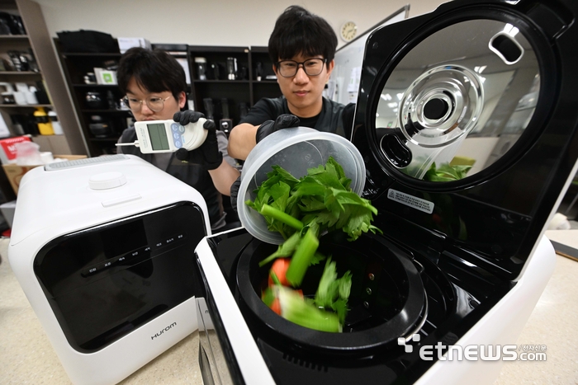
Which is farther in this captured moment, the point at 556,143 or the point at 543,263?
the point at 543,263

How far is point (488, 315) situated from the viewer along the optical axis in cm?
25

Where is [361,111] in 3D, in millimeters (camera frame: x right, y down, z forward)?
(132, -148, 419)

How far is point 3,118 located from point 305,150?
3.65 metres

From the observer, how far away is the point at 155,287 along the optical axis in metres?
0.45

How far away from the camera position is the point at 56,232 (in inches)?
12.9

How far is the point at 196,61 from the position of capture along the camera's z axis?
2.40 m

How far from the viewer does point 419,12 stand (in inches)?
107

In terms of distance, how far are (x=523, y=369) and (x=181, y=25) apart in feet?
11.2

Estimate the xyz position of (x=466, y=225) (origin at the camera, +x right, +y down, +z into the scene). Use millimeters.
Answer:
(248, 46, 321)

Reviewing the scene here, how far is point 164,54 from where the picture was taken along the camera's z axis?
3.09ft

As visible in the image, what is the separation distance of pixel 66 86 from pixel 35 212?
331cm

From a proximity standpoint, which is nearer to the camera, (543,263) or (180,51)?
(543,263)

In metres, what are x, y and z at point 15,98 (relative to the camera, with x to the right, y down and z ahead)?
(-2.75, -0.95, 2.31)

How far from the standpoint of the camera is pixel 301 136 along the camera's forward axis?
10.9 inches

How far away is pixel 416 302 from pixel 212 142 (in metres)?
0.67

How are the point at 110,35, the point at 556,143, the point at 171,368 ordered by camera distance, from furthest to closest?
1. the point at 110,35
2. the point at 171,368
3. the point at 556,143

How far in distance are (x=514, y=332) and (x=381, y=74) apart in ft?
1.40

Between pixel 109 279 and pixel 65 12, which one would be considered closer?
pixel 109 279

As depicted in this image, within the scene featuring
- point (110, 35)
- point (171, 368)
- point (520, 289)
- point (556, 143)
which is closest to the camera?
point (556, 143)

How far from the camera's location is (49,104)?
2.39m

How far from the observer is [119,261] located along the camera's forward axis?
40cm

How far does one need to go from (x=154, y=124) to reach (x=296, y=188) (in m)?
0.51
